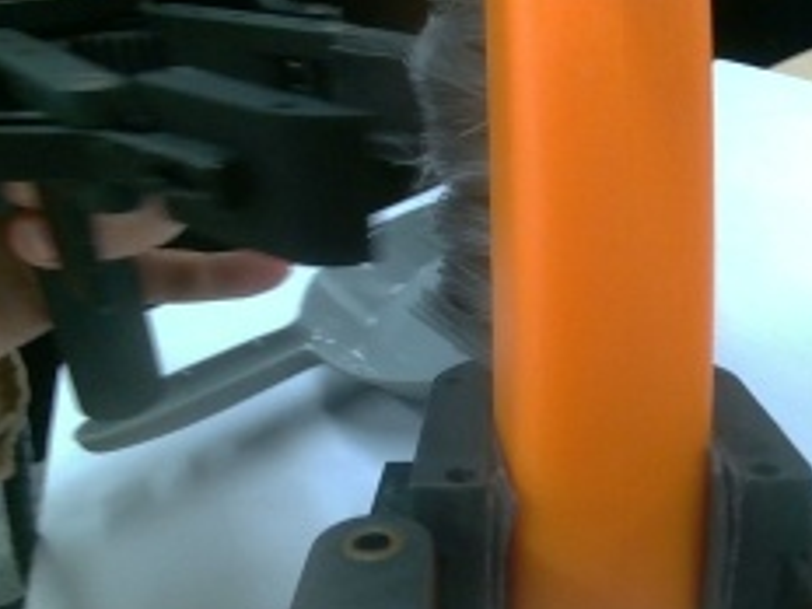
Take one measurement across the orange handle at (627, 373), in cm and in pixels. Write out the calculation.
Physical size ≈ 2.3 cm
Edge pixels: (496, 375), (710, 372)
Apparent size = √((710 − 496)² + (375 − 372)²) = 214 px
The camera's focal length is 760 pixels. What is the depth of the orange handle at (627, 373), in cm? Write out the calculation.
Distance = focal length × physical size / apparent size = 760 × 2.3 / 214 = 8.2 cm
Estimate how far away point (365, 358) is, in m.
0.351
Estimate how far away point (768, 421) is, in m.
0.087
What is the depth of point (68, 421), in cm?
41.1
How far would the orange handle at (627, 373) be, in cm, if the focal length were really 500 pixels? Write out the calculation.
Distance = focal length × physical size / apparent size = 500 × 2.3 / 214 = 5.4 cm
